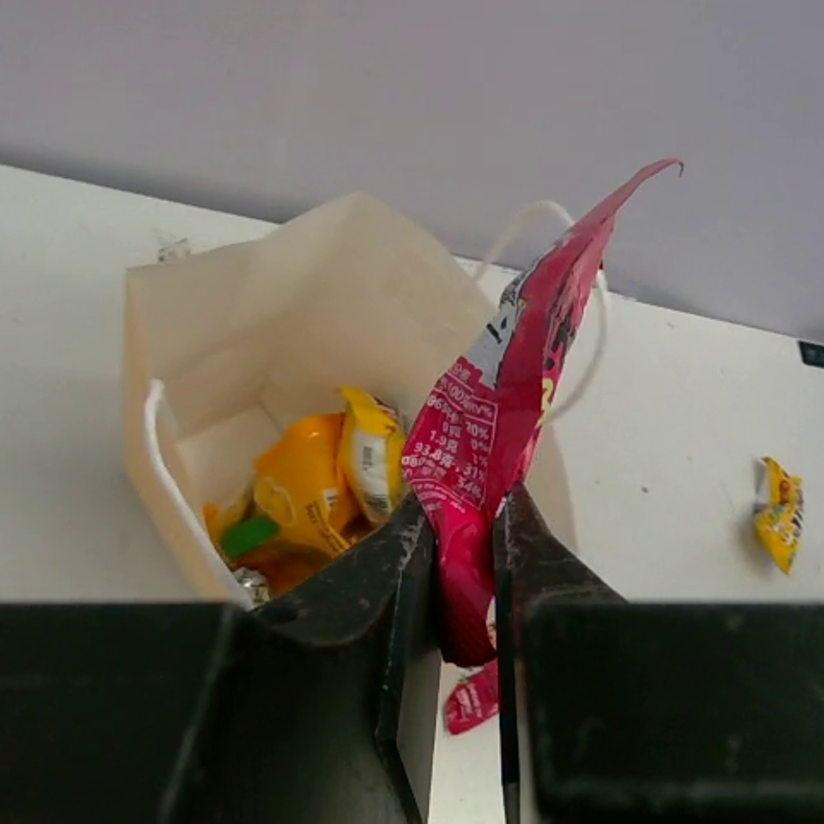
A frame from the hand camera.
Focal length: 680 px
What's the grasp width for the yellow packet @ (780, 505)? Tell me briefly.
52 mm
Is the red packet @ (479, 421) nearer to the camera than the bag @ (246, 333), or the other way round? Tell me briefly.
I'd say the red packet.
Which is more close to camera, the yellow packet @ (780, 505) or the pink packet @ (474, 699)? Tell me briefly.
Closer: the pink packet
